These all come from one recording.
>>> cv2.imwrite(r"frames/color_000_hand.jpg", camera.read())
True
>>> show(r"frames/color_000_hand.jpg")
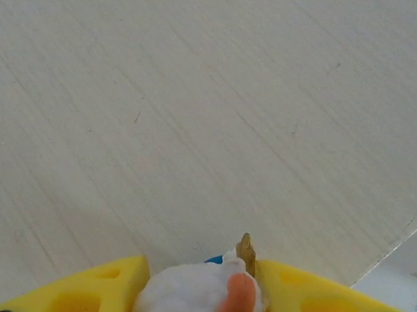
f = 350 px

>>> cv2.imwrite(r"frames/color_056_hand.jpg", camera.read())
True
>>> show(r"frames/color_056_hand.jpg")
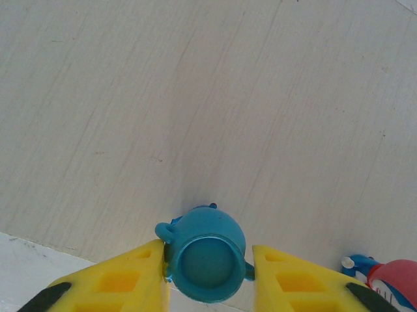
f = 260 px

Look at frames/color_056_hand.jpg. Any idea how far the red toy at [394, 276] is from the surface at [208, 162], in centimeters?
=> 9.7 centimeters
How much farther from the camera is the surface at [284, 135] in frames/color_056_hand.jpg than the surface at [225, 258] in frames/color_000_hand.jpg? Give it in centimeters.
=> 3.7 centimeters
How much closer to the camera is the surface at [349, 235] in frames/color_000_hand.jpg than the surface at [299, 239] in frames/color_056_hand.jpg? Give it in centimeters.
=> 3.1 centimeters
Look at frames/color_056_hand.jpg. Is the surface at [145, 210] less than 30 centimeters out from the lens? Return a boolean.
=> true
